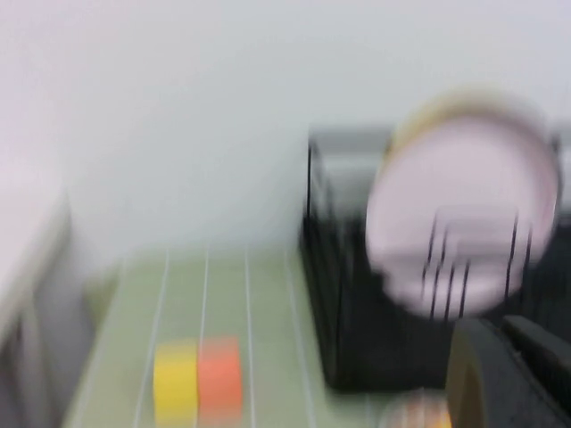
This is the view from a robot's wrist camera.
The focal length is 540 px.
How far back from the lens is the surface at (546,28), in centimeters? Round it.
Its depth is about 64 centimeters.
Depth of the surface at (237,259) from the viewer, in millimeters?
Looks like 690 millimeters.
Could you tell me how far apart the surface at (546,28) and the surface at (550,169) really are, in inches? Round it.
It's about 8 inches.
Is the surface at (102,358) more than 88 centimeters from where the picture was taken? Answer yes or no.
no
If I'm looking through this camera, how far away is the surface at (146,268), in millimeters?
667 millimeters.
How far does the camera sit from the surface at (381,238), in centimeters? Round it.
That's 55 centimeters.
